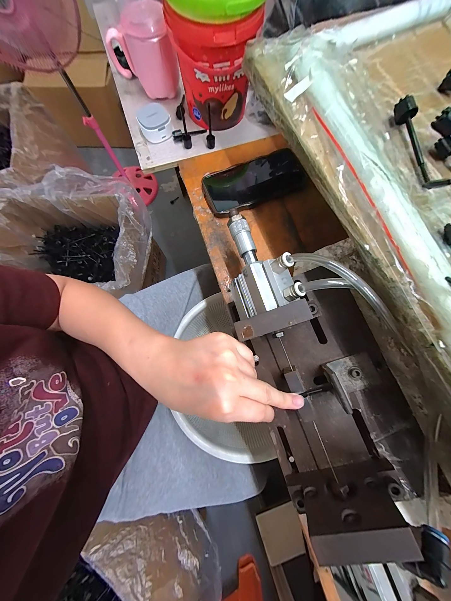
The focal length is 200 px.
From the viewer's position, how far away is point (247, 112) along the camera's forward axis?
0.372m

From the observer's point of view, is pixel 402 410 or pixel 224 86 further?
pixel 224 86

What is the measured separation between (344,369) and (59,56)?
3.832 feet

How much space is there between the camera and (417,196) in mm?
170

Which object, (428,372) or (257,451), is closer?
(428,372)

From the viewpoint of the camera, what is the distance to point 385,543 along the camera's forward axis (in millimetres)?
139

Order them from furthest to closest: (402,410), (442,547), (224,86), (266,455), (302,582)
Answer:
1. (302,582)
2. (266,455)
3. (224,86)
4. (402,410)
5. (442,547)

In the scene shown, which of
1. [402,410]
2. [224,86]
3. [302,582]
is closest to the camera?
[402,410]

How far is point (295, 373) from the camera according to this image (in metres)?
0.205

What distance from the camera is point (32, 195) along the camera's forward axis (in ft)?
2.056

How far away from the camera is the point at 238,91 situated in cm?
31.4

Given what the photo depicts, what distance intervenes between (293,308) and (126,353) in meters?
0.164

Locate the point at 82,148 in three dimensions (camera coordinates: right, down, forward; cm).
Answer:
(-90.5, -96.5, 123.4)

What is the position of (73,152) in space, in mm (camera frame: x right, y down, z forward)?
(-685, -665, 877)

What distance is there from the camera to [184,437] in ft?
1.309

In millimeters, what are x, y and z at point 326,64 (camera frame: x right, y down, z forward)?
(98, -227, 188)

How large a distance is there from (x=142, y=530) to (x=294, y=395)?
616mm

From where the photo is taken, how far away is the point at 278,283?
197 mm

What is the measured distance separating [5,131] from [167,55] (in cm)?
111.4

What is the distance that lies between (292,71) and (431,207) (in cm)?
18.8

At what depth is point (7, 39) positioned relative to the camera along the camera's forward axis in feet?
1.845

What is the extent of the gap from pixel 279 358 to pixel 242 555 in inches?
43.59

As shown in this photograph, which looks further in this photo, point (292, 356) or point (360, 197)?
point (292, 356)
